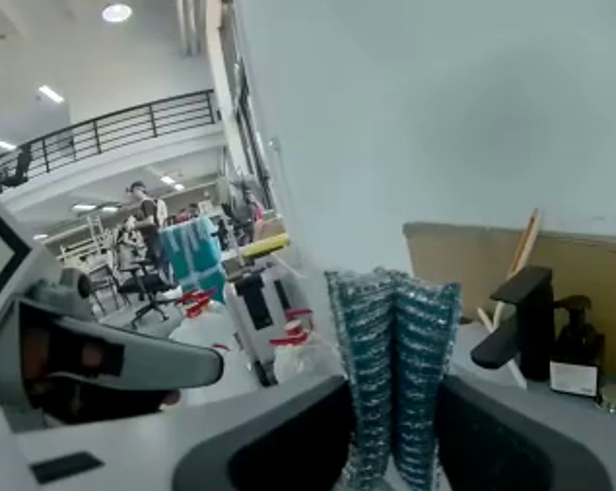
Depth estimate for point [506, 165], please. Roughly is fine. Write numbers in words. four hundred eight millimetres
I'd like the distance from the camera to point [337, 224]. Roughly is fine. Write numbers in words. one thousand three hundred sixteen millimetres
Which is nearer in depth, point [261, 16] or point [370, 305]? point [370, 305]
